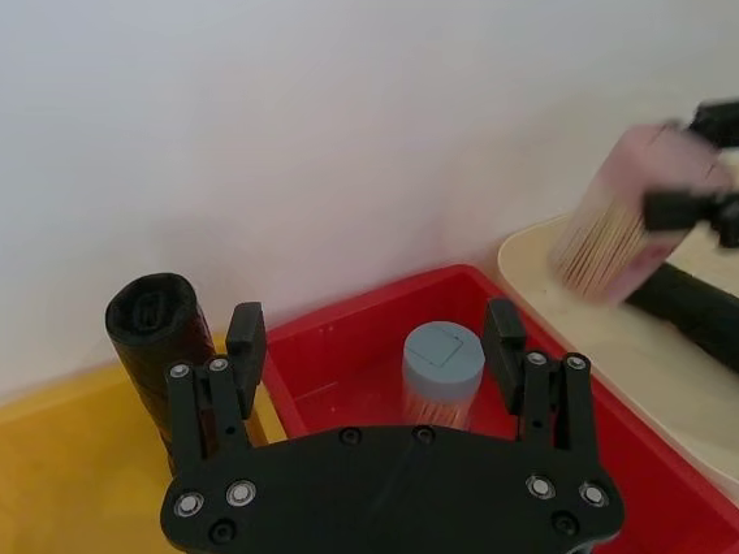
Input: Tell me how far into the scene pixel x=737, y=60 sits, measured from the camera. No need to be exact.
Output: 438 mm.
Input: Is pixel x=463, y=229 more distant from the camera than 180 mm?
Output: Yes.
Input: Compute the depth of pixel x=718, y=416 in camera coordinates. No need to be exact.
Output: 395 mm.
Input: Which of pixel x=368, y=1 and pixel x=653, y=380 is at the greater distance from the camera?
Output: Pixel x=653, y=380.
Input: distance from pixel x=463, y=229 to pixel x=368, y=1? No need to be exact.
Output: 184 mm.
Input: In this picture, how far from the camera is pixel x=478, y=293? No need to be exact.
Output: 396 mm.
